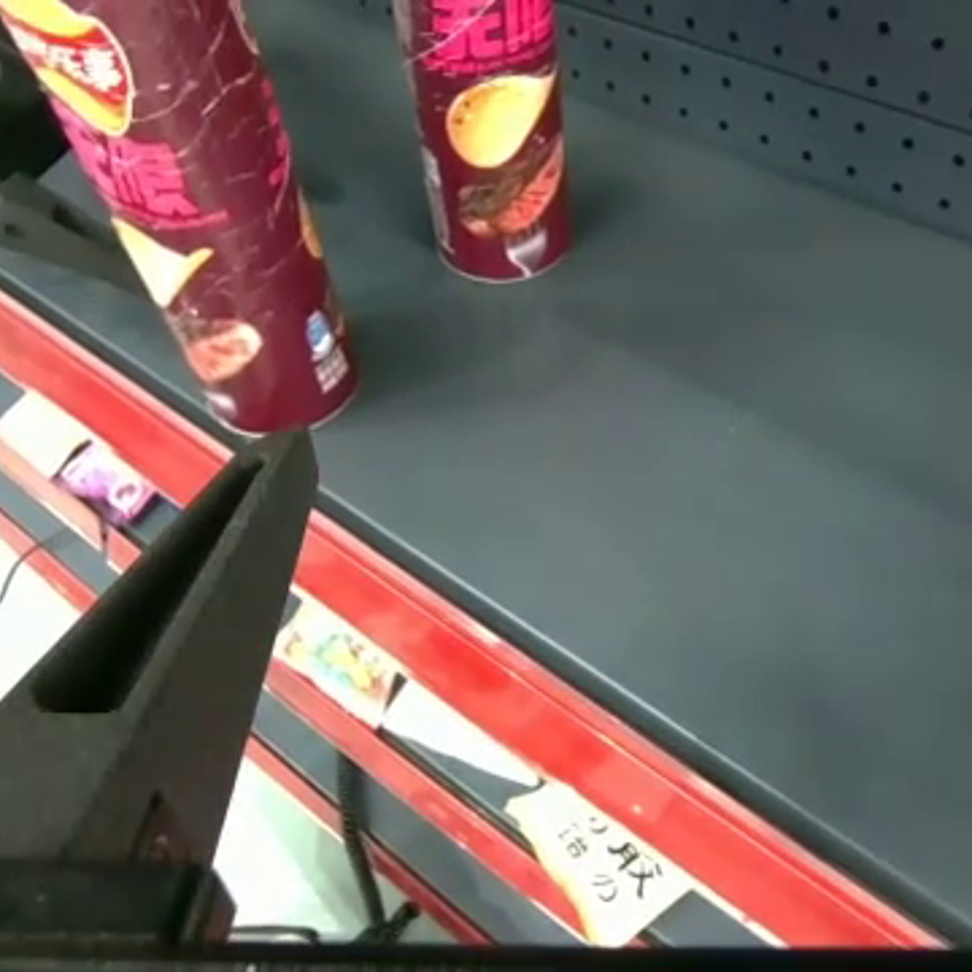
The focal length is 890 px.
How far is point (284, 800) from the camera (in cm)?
111.9
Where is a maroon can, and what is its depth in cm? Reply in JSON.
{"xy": [144, 66], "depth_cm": 24.3}
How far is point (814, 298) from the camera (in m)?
0.400
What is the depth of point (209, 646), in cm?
8.7
